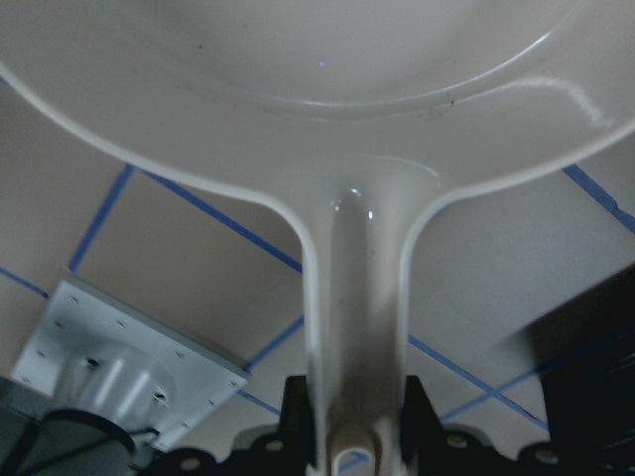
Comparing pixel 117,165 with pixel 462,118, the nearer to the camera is pixel 462,118.
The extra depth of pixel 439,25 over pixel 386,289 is 0.029 meters.
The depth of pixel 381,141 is 0.166 meters.
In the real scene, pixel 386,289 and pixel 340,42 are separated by 0.100 meters, point to point.
